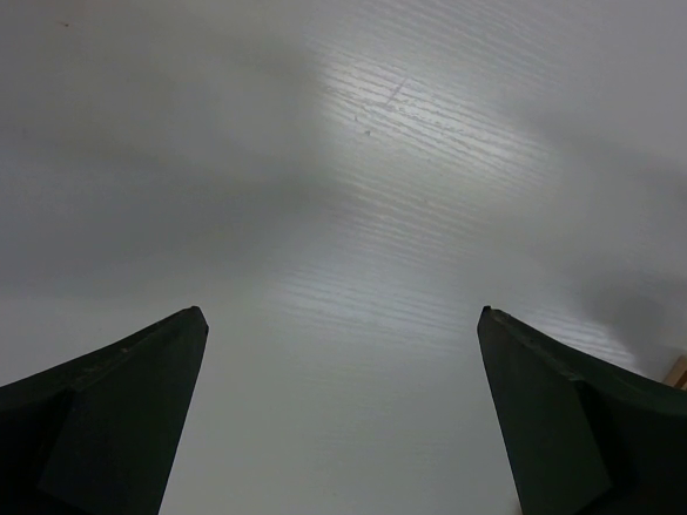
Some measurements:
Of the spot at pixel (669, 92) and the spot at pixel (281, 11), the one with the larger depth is the spot at pixel (669, 92).
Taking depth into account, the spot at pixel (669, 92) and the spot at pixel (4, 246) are 31.2 cm apart.
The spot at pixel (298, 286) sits 22.5 cm from the camera.
